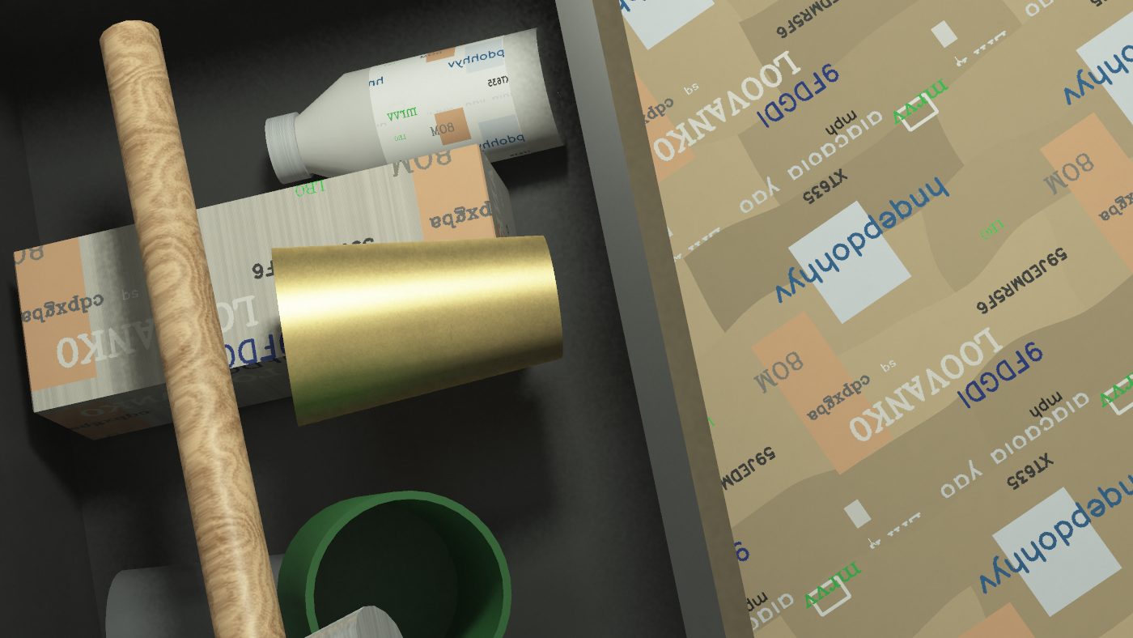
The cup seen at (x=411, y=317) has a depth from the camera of 84 centimeters.
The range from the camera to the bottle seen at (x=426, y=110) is 95 centimeters.
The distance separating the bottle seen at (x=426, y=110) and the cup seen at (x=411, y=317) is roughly 14 centimeters.
